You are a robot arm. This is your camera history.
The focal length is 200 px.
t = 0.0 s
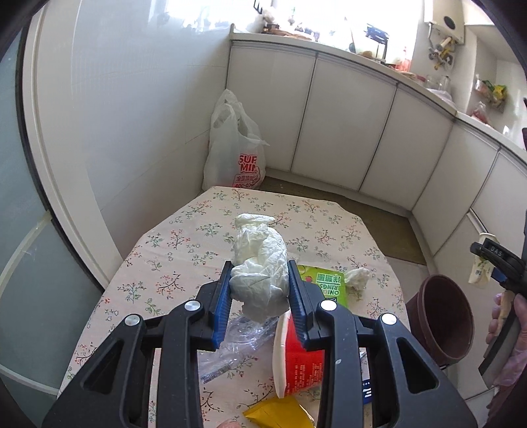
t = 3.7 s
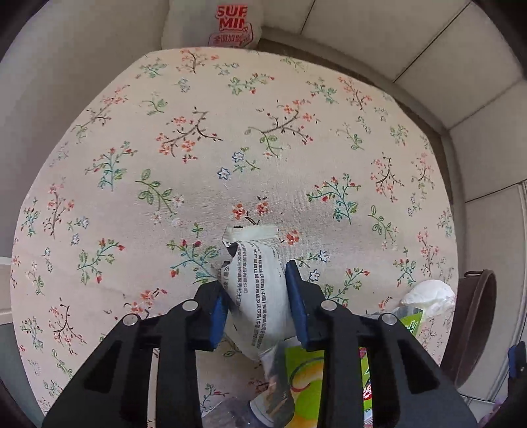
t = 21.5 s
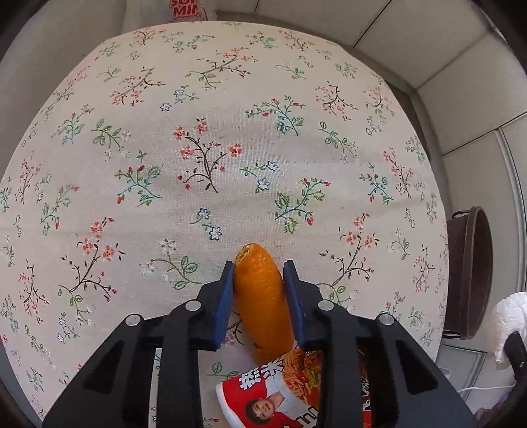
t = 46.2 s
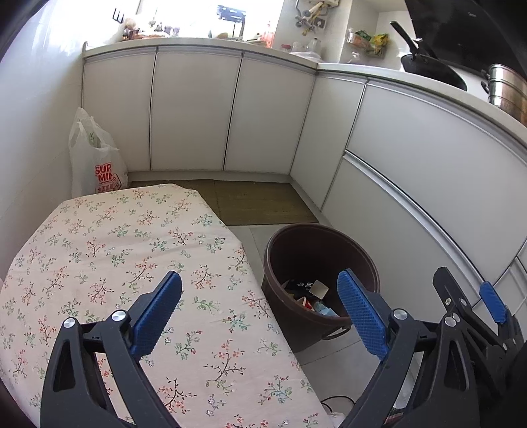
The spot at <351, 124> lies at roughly 27.1 inches from the camera.
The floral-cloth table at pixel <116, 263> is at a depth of 12.2 inches.
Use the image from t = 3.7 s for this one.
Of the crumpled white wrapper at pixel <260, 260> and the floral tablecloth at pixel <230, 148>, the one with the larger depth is the floral tablecloth.
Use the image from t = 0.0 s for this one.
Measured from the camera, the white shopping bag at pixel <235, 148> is 32.1 inches away.
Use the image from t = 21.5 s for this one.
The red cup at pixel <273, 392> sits 2.6 inches from the camera.
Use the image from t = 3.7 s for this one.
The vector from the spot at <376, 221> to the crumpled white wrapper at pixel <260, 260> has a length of 5.1 inches.
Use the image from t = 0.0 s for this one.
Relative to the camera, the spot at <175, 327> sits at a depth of 2.3 inches.
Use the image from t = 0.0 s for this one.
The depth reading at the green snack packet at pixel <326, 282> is 13.0 inches.
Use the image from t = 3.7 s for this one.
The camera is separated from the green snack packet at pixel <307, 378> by 3.3 inches.
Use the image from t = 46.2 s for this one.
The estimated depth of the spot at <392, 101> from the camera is 18.8 inches.
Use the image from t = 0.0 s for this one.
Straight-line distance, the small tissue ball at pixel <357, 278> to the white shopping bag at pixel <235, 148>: 27.1 inches.
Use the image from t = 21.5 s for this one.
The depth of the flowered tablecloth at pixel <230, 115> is 5.7 inches.
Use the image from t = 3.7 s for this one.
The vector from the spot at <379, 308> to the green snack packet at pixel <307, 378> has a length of 4.3 inches.
